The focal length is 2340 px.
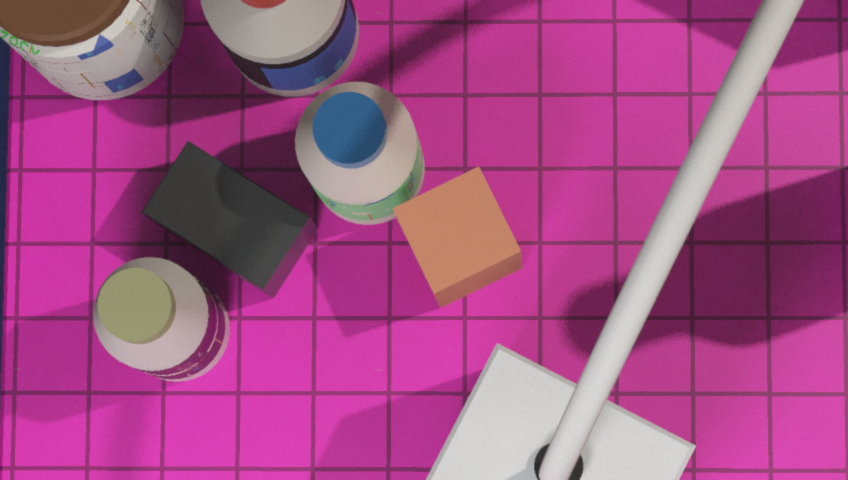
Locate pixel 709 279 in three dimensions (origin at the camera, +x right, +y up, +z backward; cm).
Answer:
(12.8, -1.8, -104.9)

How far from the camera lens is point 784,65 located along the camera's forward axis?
1.060m

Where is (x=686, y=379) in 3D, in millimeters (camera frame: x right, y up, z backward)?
(117, -62, -1044)

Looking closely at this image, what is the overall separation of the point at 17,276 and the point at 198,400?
0.101m

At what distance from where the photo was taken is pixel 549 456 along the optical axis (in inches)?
32.99

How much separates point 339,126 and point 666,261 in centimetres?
24.8

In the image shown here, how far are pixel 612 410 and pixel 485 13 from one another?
22.3cm

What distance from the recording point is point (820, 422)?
103.8cm

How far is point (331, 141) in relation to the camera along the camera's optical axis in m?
0.956

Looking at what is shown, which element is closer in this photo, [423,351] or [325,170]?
[325,170]

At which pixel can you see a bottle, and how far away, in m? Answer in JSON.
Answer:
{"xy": [360, 152], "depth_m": 0.955}

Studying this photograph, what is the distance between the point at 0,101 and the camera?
6.667 feet

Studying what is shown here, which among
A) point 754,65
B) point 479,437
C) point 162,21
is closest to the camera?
point 754,65

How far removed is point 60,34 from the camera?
3.129 ft

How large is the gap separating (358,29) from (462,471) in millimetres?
236

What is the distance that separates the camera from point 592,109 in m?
1.062

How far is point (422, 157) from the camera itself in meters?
1.043

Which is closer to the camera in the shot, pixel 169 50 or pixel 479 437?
pixel 479 437
